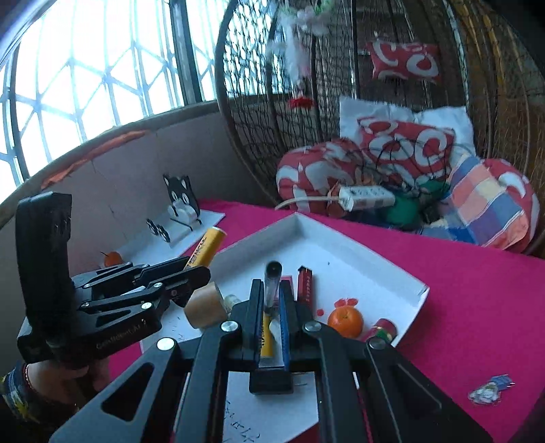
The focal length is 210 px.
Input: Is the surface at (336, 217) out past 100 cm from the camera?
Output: no
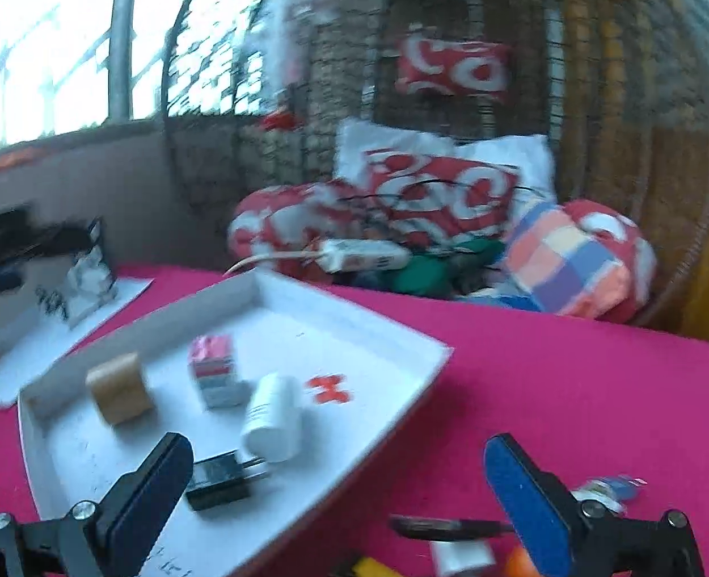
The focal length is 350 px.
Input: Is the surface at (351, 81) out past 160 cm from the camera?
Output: no
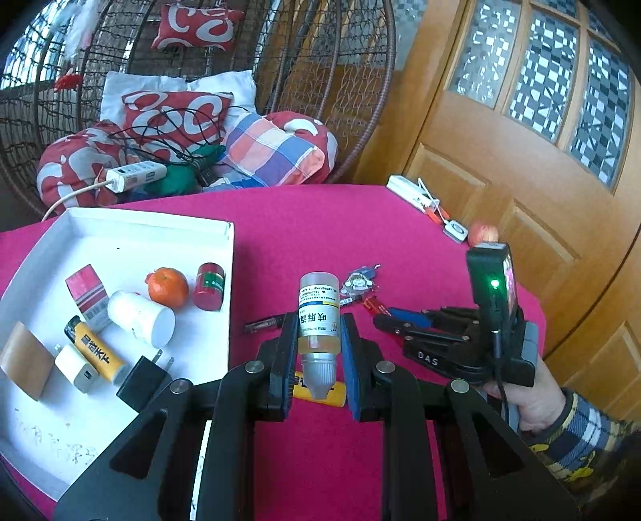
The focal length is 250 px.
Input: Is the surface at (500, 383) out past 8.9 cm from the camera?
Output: yes
